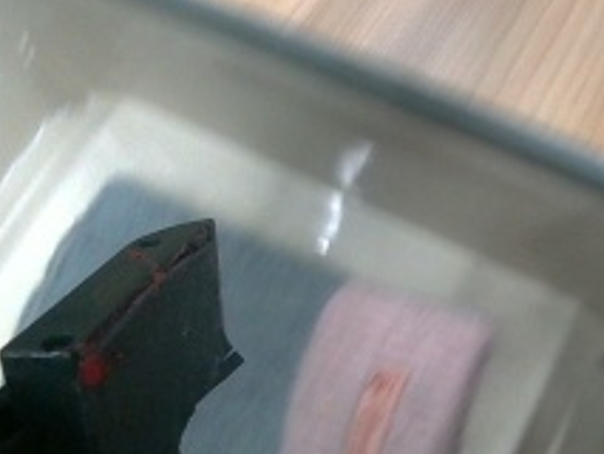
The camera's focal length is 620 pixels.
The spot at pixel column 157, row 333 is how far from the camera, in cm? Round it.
8 centimeters.
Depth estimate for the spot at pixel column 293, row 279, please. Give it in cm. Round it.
23 centimeters.
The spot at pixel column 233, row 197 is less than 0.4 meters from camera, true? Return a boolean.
True
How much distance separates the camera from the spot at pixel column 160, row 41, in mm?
199 millimeters.
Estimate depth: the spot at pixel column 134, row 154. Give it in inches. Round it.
10 inches.
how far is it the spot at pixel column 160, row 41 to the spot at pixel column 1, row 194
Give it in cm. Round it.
11 centimeters.
